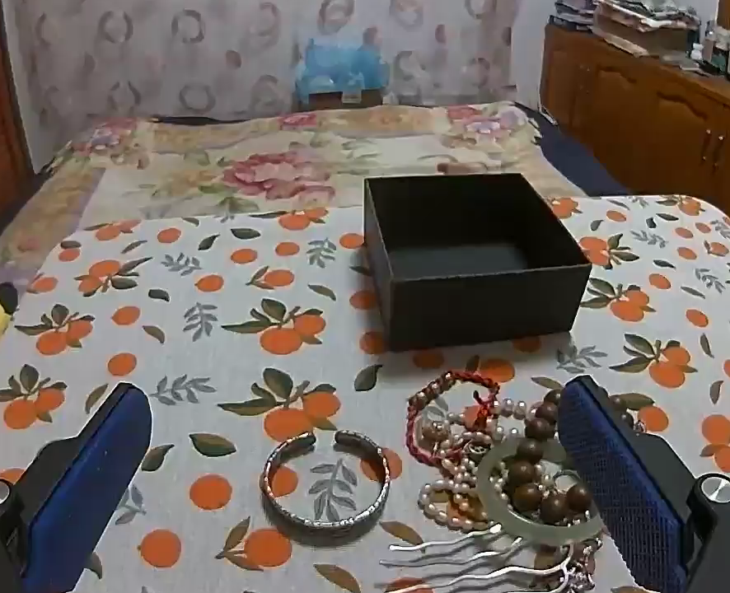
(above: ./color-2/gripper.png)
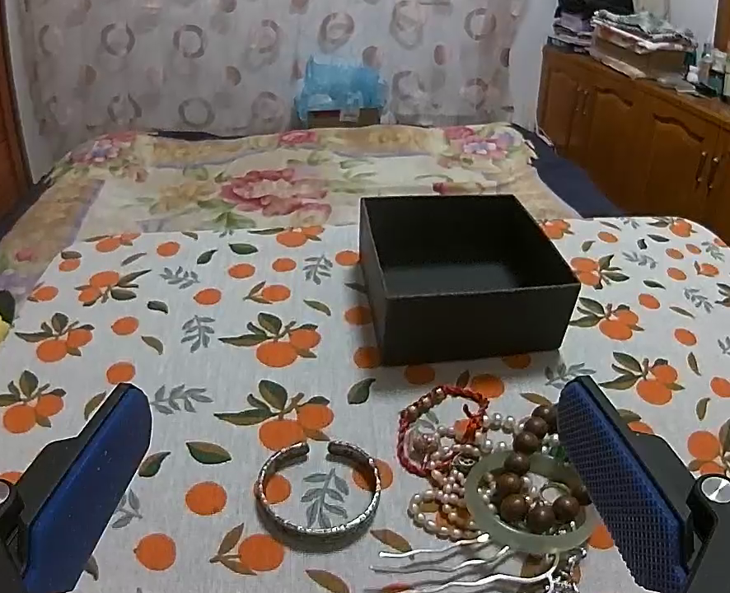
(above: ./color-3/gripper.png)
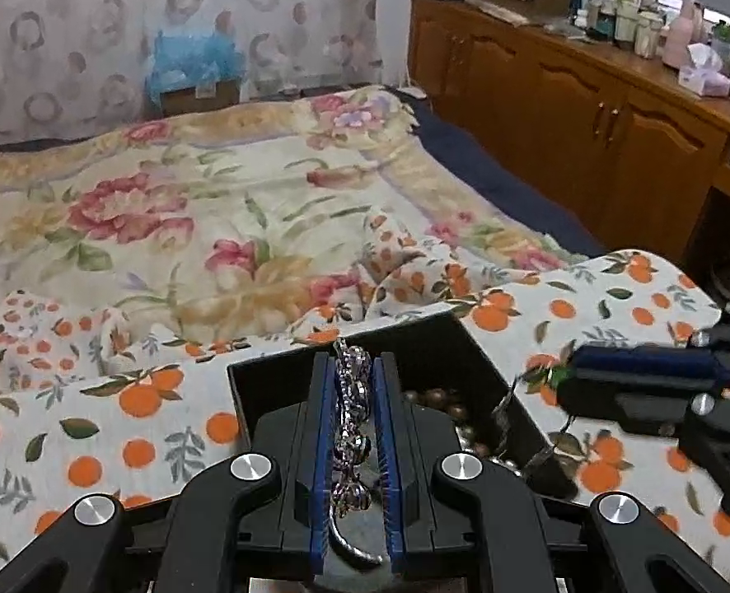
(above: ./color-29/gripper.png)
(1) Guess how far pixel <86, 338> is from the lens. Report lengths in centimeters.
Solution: 63.7cm.
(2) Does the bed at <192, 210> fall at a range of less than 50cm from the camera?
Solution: No.
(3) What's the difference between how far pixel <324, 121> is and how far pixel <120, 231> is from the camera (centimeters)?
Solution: 41.4cm.
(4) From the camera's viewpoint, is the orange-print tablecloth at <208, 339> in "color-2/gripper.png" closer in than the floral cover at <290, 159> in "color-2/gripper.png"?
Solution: Yes.
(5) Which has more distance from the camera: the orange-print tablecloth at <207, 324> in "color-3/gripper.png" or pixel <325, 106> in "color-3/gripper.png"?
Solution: Pixel <325, 106> in "color-3/gripper.png".
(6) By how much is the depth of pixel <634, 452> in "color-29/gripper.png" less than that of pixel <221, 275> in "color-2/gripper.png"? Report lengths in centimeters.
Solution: 9.5cm.
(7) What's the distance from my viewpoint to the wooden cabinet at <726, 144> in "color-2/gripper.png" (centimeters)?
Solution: 120.1cm.
